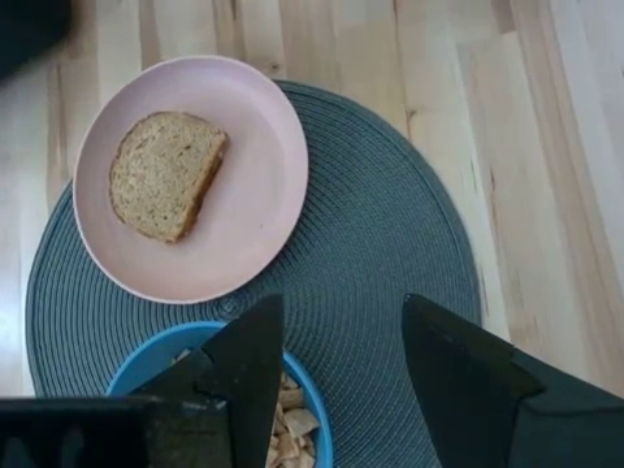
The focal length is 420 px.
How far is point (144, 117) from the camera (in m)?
0.345
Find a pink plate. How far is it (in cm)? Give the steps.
Pixel: (277, 183)
Edges: (190, 57), (190, 303)
Apparent span = 303 - 57 = 246 px
Physical span: about 19.5 cm
Depth = focal length * physical span / apparent span = 420 * 19.5 / 246 = 33.3 cm
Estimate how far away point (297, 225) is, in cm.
32.6
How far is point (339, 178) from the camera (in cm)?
32.5
